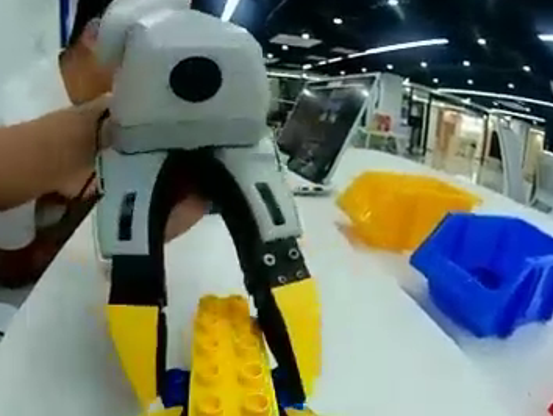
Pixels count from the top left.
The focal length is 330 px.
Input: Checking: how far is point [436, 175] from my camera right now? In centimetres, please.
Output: 111.1 cm
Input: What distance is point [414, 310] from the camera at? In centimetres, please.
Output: 27.1 cm
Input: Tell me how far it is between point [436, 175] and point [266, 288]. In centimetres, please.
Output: 115.3 cm
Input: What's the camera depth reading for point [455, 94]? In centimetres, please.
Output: 536.8 cm
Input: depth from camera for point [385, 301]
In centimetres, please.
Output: 28.3 cm
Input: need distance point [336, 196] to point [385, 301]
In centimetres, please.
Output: 36.6 cm
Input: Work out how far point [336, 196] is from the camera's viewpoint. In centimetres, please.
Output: 63.3 cm
